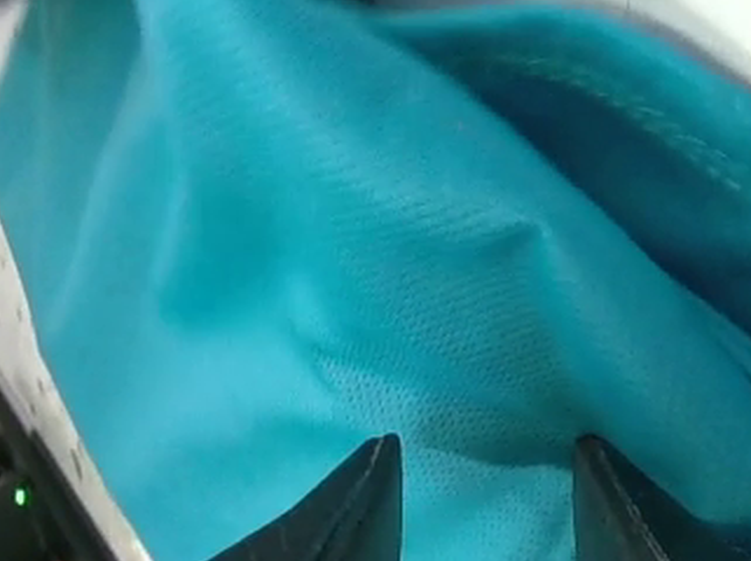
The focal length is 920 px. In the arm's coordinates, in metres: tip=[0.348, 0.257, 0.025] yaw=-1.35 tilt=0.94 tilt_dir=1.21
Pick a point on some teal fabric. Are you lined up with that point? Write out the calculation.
Teal fabric: at (314, 220)
Going straight down, the gripper lands at: (491, 460)
Offset right in the image ≈ -0.020 m
Offset up in the image ≈ 0.038 m
Image right, in the arm's axes = (cos(yaw), sin(yaw)) = (cos(-1.35), sin(-1.35)) = (0.219, -0.976)
Image up, in the arm's axes = (-sin(yaw), cos(yaw)) = (0.976, 0.219)
Move = offset right × image right + offset up × image up = -0.020 × (0.219, -0.976) + 0.038 × (0.976, 0.219) = (0.033, 0.028) m
Goal = tip + move = (0.348, 0.257) + (0.033, 0.028) = (0.381, 0.285) m
Distance to move = √(0.033² + 0.028²) = 0.043 m
Lined up (within 0.02 m)? 0.043 ≥ 0.02, so no
